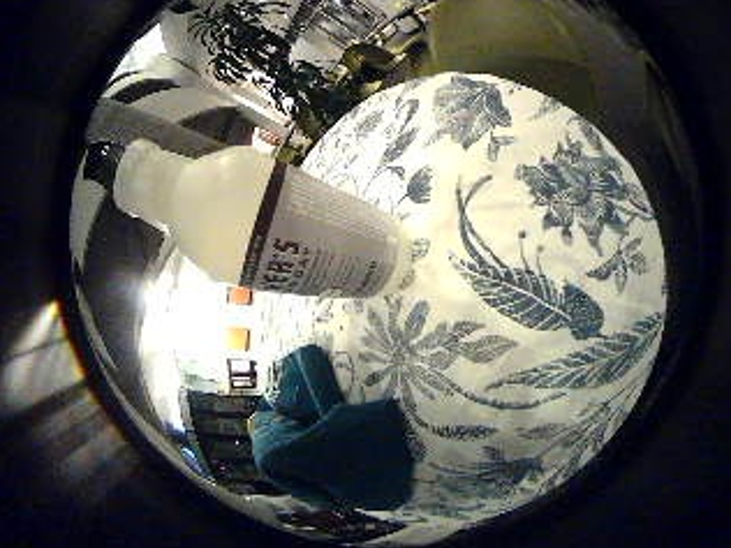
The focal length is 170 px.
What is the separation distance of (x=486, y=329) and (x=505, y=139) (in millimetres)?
139

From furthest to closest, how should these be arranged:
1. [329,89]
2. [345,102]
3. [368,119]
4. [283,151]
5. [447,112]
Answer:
1. [283,151]
2. [345,102]
3. [329,89]
4. [368,119]
5. [447,112]

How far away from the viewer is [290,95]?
941 millimetres

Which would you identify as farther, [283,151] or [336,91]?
[283,151]

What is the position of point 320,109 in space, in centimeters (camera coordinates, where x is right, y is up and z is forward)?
(-45.7, 138.5, 107.0)

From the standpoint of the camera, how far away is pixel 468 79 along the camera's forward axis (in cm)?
8.9

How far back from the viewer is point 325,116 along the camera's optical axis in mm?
1137

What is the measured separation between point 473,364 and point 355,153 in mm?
305

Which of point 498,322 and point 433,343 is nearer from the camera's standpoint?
point 498,322

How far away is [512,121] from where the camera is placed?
2.74 inches

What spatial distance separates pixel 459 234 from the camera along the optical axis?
0.364 feet

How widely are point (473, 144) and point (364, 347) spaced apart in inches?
8.36

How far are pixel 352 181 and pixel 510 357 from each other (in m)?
0.26

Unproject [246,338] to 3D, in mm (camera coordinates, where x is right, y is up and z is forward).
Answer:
(-3355, -1977, 4428)

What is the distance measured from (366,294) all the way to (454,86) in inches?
9.65

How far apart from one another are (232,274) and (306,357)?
0.533ft

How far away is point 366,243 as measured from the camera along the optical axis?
0.11 meters

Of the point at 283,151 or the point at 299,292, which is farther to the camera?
the point at 283,151

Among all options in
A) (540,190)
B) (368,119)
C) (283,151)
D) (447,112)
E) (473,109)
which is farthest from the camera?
(283,151)

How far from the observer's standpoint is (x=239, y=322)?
4.35m

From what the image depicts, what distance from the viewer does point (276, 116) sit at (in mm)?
2930

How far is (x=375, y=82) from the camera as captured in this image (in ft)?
5.36

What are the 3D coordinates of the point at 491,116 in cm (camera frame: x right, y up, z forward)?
(10.6, 12.8, 8.2)
